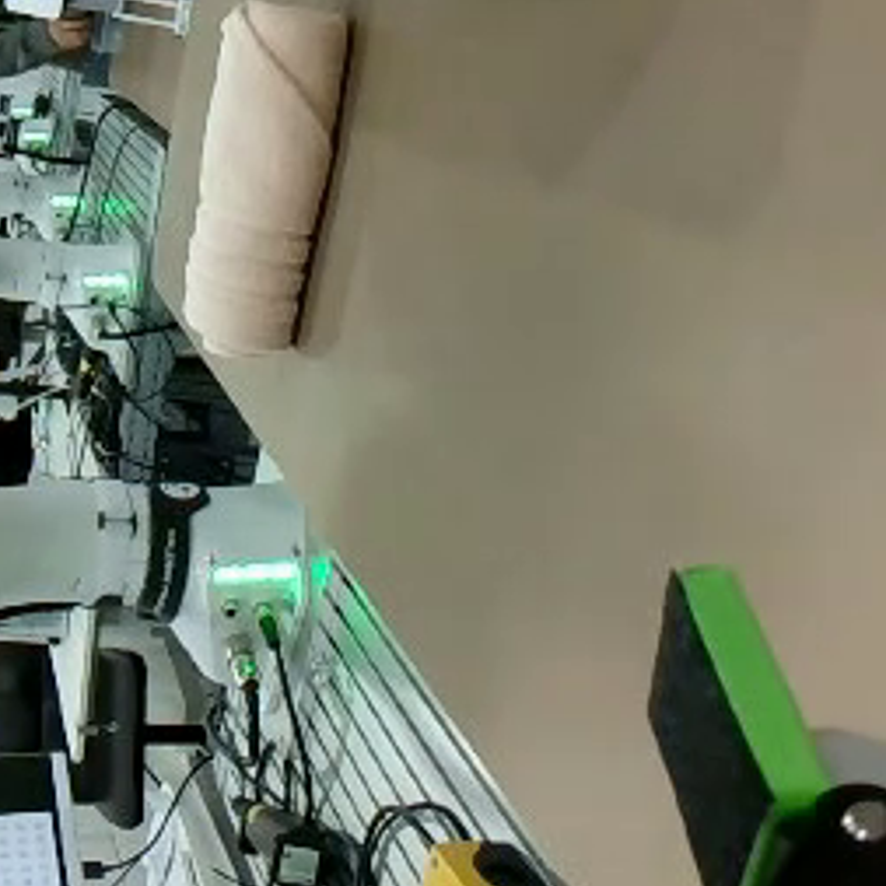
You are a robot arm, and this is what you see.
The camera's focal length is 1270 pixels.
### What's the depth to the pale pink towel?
28.5 inches

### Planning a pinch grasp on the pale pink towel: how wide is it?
2.9 inches

